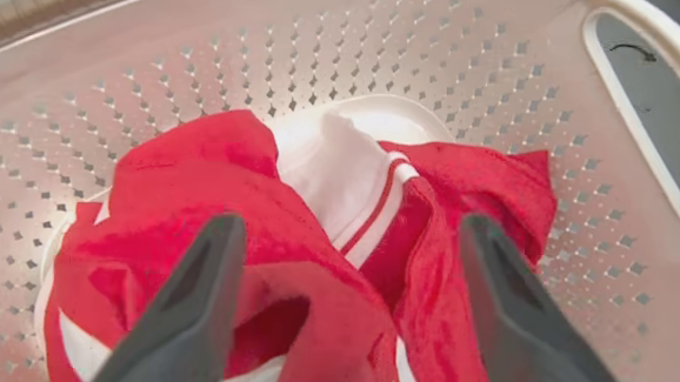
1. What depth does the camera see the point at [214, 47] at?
25.2 cm
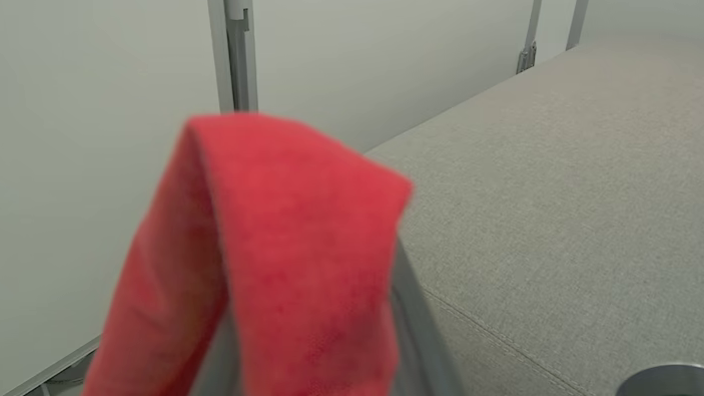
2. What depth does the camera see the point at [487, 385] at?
43.0 cm
